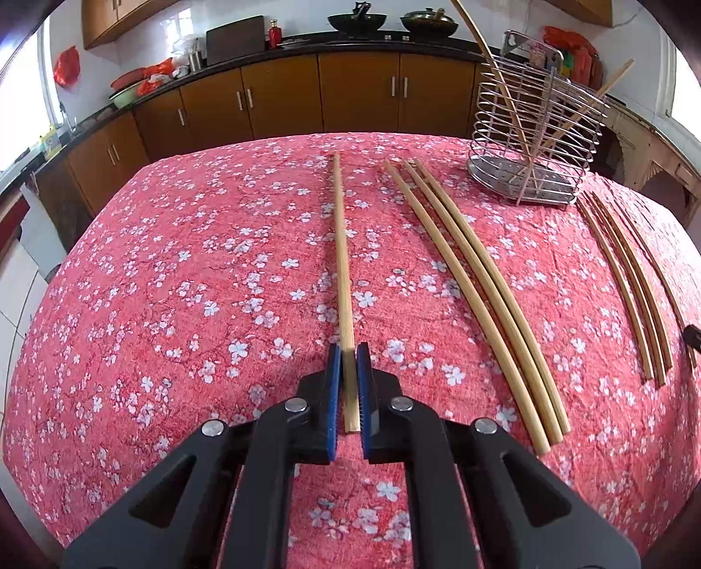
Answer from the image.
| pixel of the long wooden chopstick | <342, 263> |
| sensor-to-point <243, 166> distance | 27 cm. |
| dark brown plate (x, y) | Not in the image. |
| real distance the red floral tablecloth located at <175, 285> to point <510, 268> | 23 cm. |
